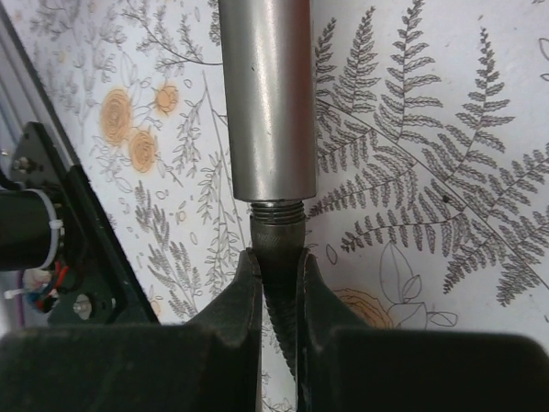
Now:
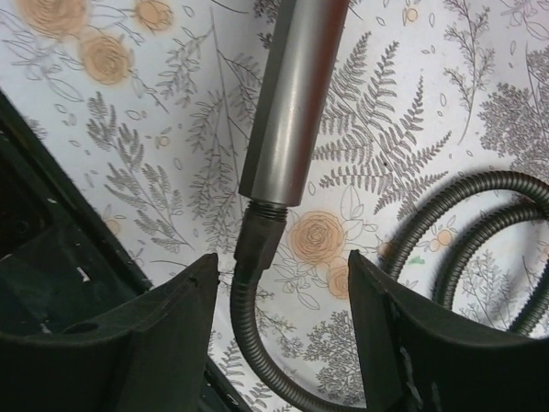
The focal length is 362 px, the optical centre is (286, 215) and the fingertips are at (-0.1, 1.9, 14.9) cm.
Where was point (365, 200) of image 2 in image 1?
[422, 267]
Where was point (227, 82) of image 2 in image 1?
[223, 139]
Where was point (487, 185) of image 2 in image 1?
out of view
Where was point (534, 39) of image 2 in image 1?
out of view
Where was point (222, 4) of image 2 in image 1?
[211, 62]
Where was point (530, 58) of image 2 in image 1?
out of view
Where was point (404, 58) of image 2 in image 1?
[440, 15]
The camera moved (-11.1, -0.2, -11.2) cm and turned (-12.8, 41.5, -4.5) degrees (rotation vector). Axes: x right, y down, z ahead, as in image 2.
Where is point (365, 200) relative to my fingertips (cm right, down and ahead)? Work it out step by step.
In image 1: (422, 267)
Lens distortion: small
Without the rotation = (422, 267) rotated by (12.8, -41.5, 4.5) degrees = (146, 182)
Disparity in x = 146 − 365 = -219 px
Pixels from centre = 146 − 286 = -140 px
Depth = (focal length × move right − pixels from centre × move ahead) / disparity = (362 × (-11.1) − (-140) × (-11.2)) / (-219) = (-4018.2 − 1568) / (-219) = -5586.2 / (-219) = 25.5 cm
Right of the camera = (x − centre x) × depth / focal length = (365 − 286) × 25.5 / 362 = 5.6 cm
Down from the camera = (y − centre y) × depth / focal length = (200 − 215) × 25.5 / 362 = -1.1 cm
From the fingertips = (right, down, depth) − fingertips = (5.6, -1.1, 25.5) − (-0.1, 1.9, 14.9) = (5.7, -3.0, 10.6) cm
Between the fingers? no
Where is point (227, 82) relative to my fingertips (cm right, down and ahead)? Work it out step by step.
In image 1: (223, 139)
Lens distortion: small
Without the rotation = (223, 139) rotated by (12.8, -41.5, 4.5) degrees = (-185, -58)
Disparity in x = -185 − 227 = -412 px
Pixels from centre = -185 − 286 = -471 px
Depth = (focal length × move right − pixels from centre × move ahead) / disparity = (362 × (-11.1) − (-471) × (-11.2)) / (-412) = (-4018.2 − 5275.2) / (-412) = -9293.4 / (-412) = 22.6 cm
Right of the camera = (x − centre x) × depth / focal length = (227 − 286) × 22.6 / 362 = -3.7 cm
Down from the camera = (y − centre y) × depth / focal length = (82 − 215) × 22.6 / 362 = -8.3 cm
From the fingertips = (right, down, depth) − fingertips = (-3.7, -8.3, 22.6) − (-0.1, 1.9, 14.9) = (-3.6, -10.2, 7.7) cm
Between the fingers? no
